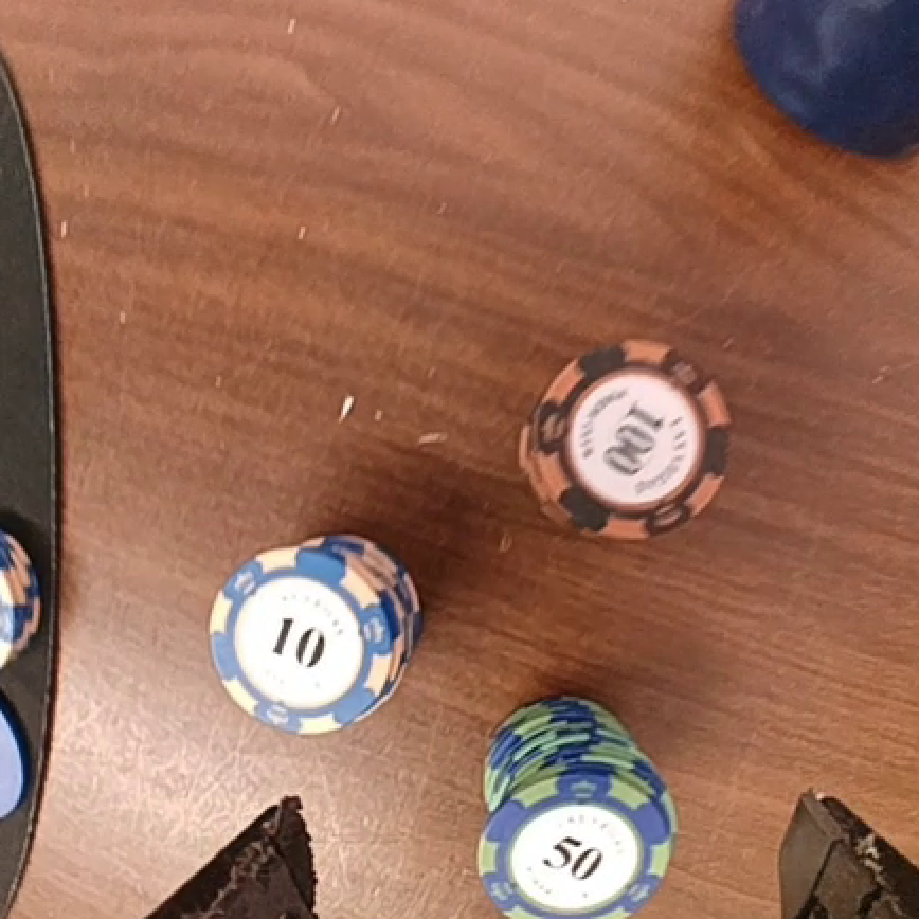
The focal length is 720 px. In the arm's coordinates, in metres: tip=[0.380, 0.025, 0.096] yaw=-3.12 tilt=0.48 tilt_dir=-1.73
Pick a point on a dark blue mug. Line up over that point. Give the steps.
Dark blue mug: pixel (879, 53)
Going straight down, the gripper lands at: (526, 711)
Gap right in the picture ~ 0.085 m
Gap up in the picture ~ 0.153 m
Picture right, in the arm's axes = (cos(yaw), sin(yaw)) = (cos(-3.12), sin(-3.12)) = (-1.000, -0.022)
Picture up, in the arm's axes = (-sin(yaw), cos(yaw)) = (0.022, -1.000)
Move = gap right * picture right + gap up * picture up = 0.085 * (-1.000, -0.022) + 0.153 * (0.022, -1.000) = (-0.082, -0.155) m
Target = tip + move = (0.380, 0.025) + (-0.082, -0.155) = (0.298, -0.130) m
Distance to move = sqrt((-0.082)**2 + (-0.155)**2) = 0.175 m
Already lined up (within 0.02 m)? 0.175 >= 0.02, so no
